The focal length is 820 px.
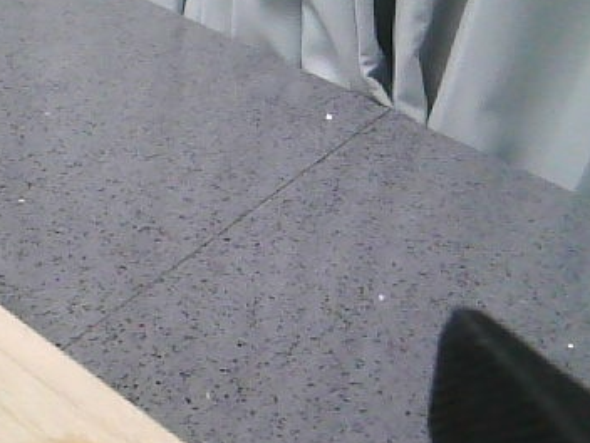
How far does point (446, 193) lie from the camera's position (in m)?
0.530

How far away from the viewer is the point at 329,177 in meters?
0.521

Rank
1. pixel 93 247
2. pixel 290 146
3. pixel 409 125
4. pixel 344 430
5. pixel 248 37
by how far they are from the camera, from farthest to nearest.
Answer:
1. pixel 248 37
2. pixel 409 125
3. pixel 290 146
4. pixel 93 247
5. pixel 344 430

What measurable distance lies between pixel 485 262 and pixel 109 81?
0.278 metres

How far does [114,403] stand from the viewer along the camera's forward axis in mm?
326

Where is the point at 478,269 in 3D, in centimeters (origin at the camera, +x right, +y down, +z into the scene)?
(10.1, 2.6, 47.5)

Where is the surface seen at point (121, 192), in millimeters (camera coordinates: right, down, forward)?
(-99, -16, 465)

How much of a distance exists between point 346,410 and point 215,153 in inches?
7.97

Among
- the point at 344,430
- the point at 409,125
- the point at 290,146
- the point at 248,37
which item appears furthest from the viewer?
the point at 248,37

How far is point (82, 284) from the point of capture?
0.400 m

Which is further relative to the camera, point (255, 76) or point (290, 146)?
point (255, 76)

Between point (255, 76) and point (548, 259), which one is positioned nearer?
point (548, 259)

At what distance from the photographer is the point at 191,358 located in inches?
14.89

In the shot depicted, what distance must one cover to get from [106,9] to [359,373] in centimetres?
40.3

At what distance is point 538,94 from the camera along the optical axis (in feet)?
1.853

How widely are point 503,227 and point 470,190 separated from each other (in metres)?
0.037

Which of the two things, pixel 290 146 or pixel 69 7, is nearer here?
pixel 290 146

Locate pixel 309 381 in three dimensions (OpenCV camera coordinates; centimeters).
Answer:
(0.6, 7.2, 38.2)

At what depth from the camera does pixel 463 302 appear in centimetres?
44.9

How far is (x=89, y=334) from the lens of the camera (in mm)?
376

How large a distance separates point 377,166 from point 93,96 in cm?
19.7

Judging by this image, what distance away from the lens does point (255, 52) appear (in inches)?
25.26

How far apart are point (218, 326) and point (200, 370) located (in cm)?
2.9
